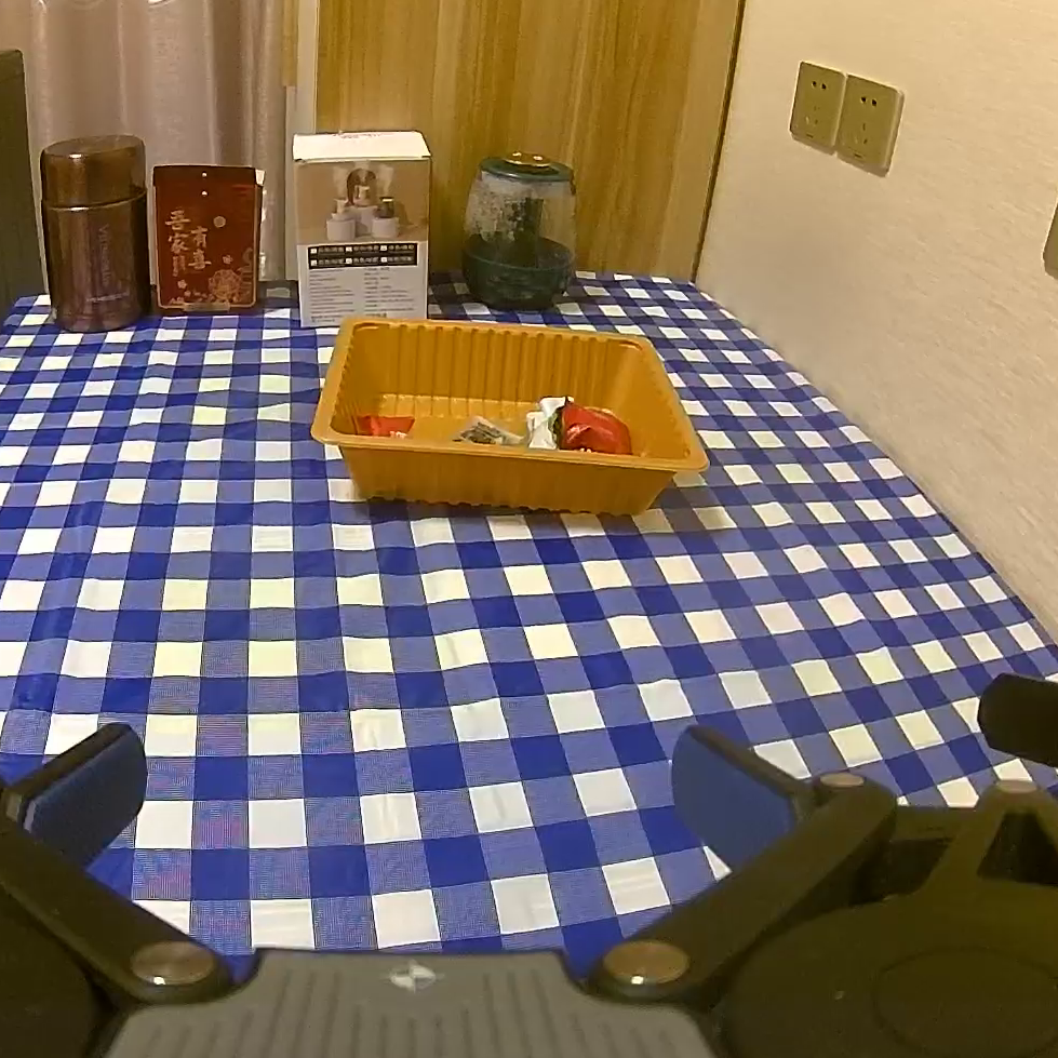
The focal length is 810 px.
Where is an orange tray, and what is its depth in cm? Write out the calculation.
Pixel: (508, 491)
Edges: (317, 405), (693, 429)
Size in the image = sqrt((693 - 317)^2 + (429 - 405)^2) = 377 px
True size: about 27.1 cm
Depth = focal length * true size / size in the image = 810 * 27.1 / 377 = 58.2 cm
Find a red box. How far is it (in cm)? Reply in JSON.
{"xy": [205, 240], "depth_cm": 76.2}
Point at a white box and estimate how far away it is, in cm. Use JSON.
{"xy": [364, 226], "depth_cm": 74.8}
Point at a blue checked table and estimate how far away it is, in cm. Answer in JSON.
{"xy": [389, 631], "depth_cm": 47.5}
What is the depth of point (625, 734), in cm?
41.8
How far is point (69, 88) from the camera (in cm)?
138.2
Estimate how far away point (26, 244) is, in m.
1.04
